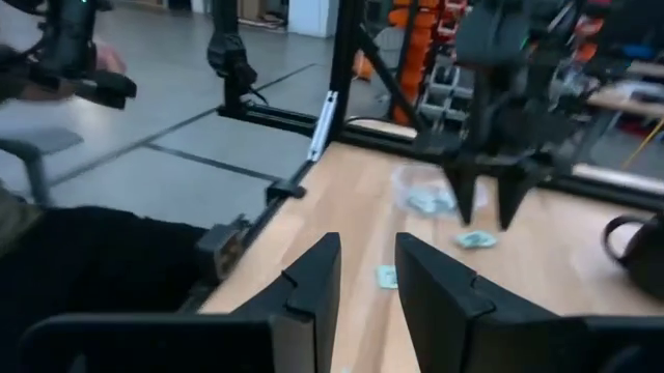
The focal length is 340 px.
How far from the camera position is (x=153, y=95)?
303.1cm

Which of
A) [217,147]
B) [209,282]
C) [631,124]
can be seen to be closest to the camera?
[209,282]

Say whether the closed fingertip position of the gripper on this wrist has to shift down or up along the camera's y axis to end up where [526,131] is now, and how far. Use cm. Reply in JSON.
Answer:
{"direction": "up", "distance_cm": 7.3}

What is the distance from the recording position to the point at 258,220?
0.466m

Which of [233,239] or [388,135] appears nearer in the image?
[233,239]

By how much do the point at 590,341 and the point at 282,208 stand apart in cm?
47.0

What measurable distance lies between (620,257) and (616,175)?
361 millimetres

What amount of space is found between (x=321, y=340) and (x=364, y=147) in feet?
2.157

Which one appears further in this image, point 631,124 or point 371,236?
point 631,124

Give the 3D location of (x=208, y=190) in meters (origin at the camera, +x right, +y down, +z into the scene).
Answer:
(-0.704, 0.018, 1.893)

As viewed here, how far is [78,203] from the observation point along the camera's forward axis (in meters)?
1.660

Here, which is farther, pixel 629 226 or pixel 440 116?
pixel 440 116

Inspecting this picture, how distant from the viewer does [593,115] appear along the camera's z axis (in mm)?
2073

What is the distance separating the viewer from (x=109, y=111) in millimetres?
2637

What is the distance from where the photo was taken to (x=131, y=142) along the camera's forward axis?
2.257 m

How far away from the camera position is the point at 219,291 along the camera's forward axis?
35.6 centimetres

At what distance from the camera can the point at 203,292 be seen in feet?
1.146

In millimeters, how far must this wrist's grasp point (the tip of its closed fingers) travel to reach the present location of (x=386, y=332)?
267

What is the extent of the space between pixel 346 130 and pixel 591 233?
482 millimetres

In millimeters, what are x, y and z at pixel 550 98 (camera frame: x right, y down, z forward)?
(203, -82, 310)

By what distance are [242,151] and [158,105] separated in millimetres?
1113

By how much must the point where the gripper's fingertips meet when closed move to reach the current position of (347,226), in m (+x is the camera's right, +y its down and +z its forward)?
(0.010, 0.038, 0.370)

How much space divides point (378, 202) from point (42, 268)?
0.559 metres

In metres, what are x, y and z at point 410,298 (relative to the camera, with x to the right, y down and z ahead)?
(0.021, 0.030, 0.089)

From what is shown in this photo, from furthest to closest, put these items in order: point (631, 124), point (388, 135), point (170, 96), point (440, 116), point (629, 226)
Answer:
point (631, 124) > point (170, 96) > point (440, 116) > point (388, 135) > point (629, 226)

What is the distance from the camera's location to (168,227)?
27.90 inches

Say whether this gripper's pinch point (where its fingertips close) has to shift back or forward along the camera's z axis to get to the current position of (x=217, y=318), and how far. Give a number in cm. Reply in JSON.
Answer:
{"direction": "back", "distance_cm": 7.4}
